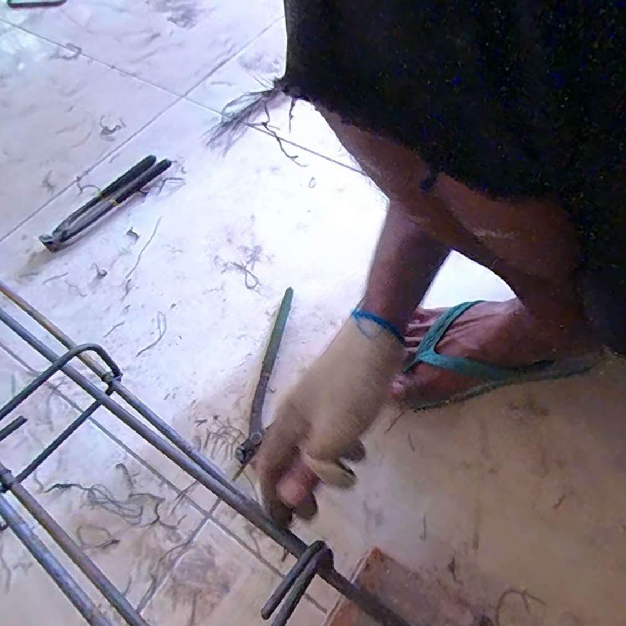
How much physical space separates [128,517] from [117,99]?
690 mm

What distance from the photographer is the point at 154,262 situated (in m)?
0.60

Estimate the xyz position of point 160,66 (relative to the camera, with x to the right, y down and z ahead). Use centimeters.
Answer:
(-29.7, -47.8, 84.1)

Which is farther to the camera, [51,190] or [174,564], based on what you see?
[51,190]

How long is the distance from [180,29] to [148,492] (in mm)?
917

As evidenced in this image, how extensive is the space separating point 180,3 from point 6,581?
1098mm

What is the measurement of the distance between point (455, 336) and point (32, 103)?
816mm

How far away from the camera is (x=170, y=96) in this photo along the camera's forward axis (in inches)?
30.88

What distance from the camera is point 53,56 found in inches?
31.38

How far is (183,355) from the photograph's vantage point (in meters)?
0.53

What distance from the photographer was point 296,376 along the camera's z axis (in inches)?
20.03

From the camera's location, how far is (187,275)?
58.9 cm

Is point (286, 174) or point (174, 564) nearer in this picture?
point (174, 564)

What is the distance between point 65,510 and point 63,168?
51.9 cm

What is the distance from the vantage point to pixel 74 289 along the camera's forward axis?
1.878 ft

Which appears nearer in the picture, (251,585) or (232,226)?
(251,585)

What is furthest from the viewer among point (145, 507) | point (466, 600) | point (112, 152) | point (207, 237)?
point (112, 152)

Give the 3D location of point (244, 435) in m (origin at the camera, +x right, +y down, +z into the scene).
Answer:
(-0.076, 0.135, 0.477)

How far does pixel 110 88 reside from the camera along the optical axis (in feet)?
2.58

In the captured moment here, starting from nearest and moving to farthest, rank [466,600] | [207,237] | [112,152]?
1. [466,600]
2. [207,237]
3. [112,152]

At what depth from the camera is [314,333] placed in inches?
21.20

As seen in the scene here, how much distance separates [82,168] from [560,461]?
77.2 cm

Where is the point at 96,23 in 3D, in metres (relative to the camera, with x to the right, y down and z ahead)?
(-0.445, -0.596, 0.889)
